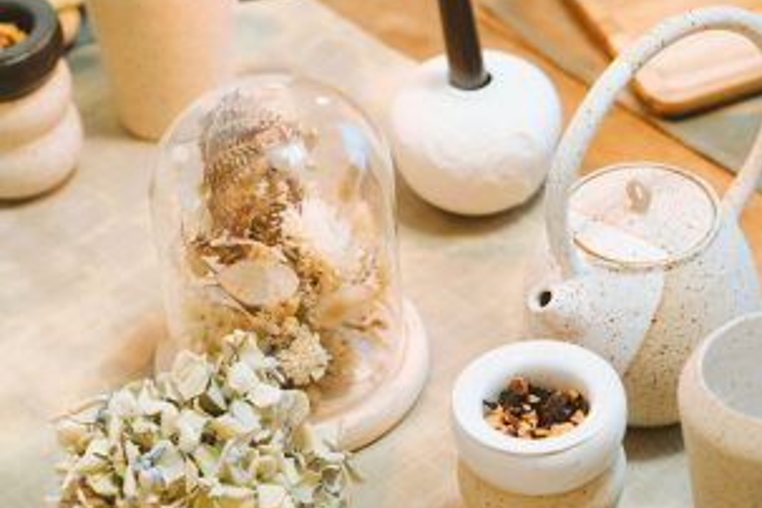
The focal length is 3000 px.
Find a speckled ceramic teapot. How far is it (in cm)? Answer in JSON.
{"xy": [652, 235], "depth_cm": 134.3}
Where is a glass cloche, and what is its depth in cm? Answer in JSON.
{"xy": [290, 245], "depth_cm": 135.9}
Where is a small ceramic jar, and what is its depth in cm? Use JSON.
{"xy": [541, 476], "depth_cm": 125.7}
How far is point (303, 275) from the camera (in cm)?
135.7
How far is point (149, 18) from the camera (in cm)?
153.0
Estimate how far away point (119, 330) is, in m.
1.45
